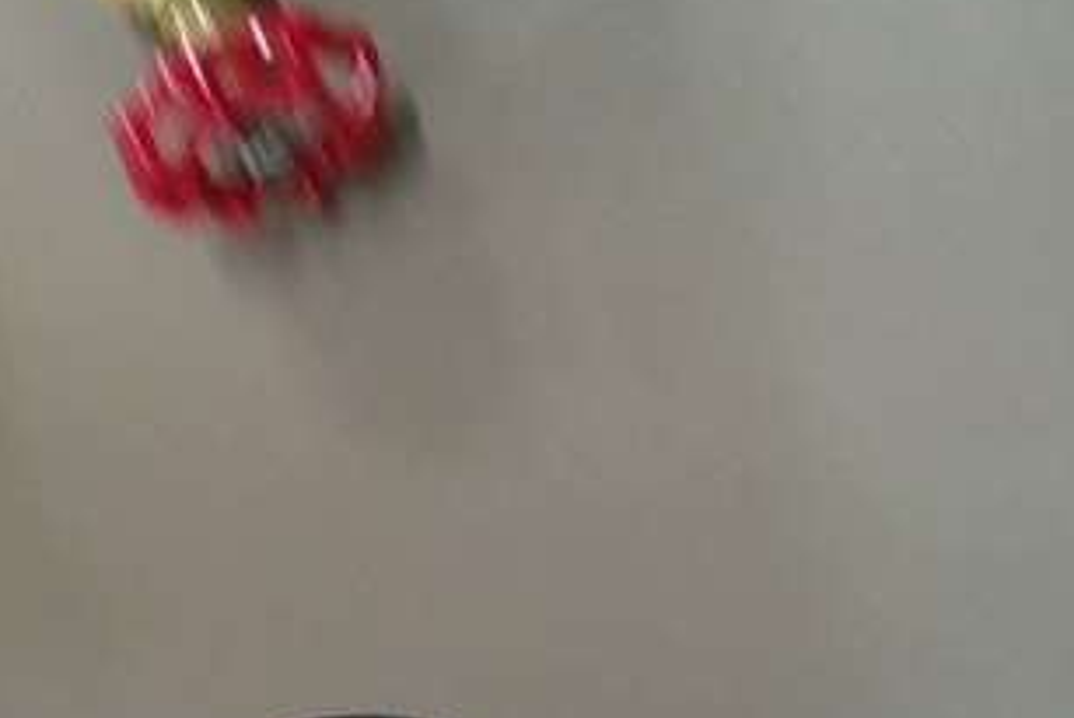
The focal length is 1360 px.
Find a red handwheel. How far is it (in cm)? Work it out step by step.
Position in the image: (250, 113)
Opposite edges: (119, 153), (382, 82)
Size in the image = sqrt((382 - 119)^2 + (153 - 82)^2) = 272 px
Actual size ≈ 4.9 cm
Depth = focal length * actual size / size in the image = 1360 * 4.9 / 272 = 24.5 cm
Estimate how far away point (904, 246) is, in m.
0.243
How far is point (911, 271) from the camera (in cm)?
24.4
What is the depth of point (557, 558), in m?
0.278
